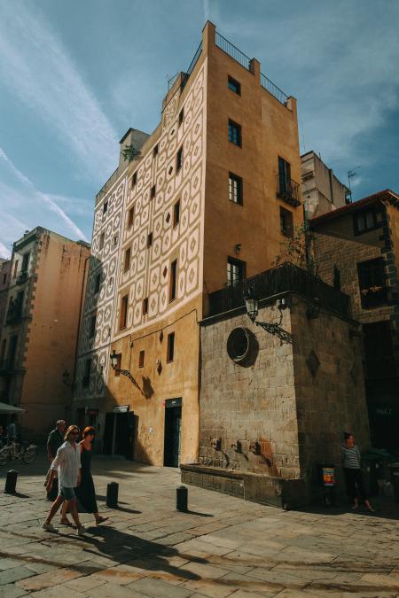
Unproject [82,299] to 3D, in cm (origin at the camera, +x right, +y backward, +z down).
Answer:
(-867, -2983, 0)

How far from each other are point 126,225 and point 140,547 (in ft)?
67.1

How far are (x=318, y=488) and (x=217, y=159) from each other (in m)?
12.7

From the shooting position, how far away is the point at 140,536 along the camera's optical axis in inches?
259

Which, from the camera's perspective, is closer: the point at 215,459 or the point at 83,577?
the point at 83,577

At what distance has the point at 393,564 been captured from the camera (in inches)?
220

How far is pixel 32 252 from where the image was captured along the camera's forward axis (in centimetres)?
2953

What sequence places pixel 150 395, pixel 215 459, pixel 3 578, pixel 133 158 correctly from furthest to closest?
pixel 133 158
pixel 150 395
pixel 215 459
pixel 3 578

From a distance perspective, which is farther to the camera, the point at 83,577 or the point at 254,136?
the point at 254,136

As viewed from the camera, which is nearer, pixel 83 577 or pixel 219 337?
pixel 83 577

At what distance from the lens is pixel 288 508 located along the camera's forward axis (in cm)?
916

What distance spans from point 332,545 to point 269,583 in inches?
83.0

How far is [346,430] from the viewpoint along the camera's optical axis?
40.1ft

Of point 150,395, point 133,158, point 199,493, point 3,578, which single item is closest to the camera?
point 3,578

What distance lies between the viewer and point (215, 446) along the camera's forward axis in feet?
41.0

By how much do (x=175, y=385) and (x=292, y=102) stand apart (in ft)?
54.8

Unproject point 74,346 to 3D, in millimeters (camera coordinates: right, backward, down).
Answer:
(-8778, -28266, 3350)

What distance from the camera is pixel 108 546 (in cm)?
602

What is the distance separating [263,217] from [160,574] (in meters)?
15.0

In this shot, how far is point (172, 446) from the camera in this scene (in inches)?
612

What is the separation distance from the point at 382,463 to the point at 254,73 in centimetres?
1824

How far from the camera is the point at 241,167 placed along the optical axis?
1762 centimetres

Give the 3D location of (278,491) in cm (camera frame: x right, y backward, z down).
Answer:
(183, -930, 443)
